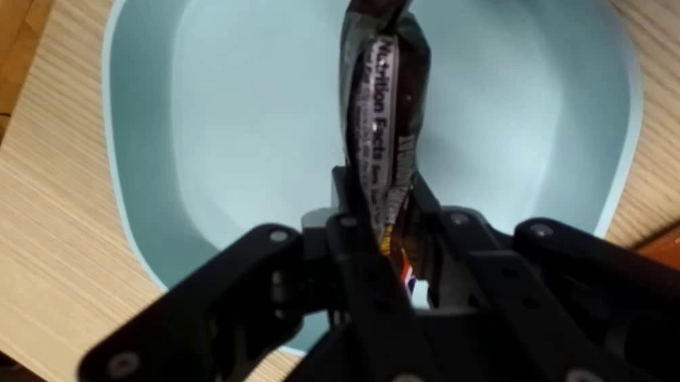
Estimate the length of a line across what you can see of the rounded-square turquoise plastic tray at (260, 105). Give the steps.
True size ~ 18.3 cm
Edge pixels: (105, 114), (634, 50)
Apparent size = sqrt((634 - 105)**2 + (114 - 50)**2) = 533 px
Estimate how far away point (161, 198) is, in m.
0.236
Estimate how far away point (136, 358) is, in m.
0.085
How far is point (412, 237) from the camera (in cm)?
15.5
